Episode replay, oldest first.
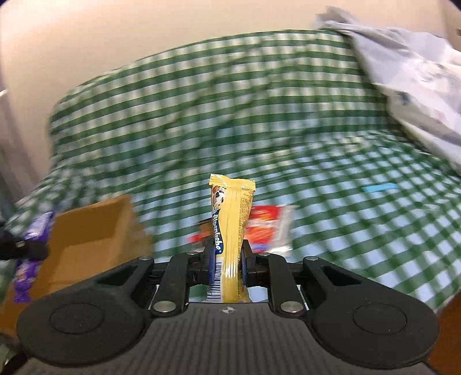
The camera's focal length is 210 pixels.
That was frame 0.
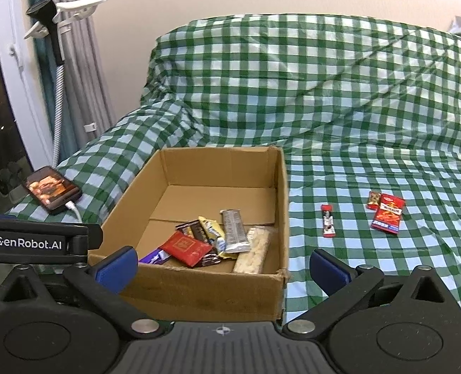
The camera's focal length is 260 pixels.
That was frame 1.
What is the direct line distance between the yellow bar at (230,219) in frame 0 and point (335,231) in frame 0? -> Roughly 0.338 m.
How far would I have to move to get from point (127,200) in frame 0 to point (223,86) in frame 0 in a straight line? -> roughly 0.452 m
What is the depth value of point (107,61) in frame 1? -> It's roughly 1.015 m from the lens.
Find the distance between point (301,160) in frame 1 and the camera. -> Roughly 0.752 m.
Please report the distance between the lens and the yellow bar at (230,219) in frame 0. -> Maybe 0.139 m.
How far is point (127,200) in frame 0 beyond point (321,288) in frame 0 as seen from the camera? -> 0.351 m.
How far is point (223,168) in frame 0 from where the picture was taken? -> It's about 0.675 m away.
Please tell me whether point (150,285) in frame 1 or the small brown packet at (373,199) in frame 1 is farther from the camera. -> It would be the small brown packet at (373,199) in frame 1.
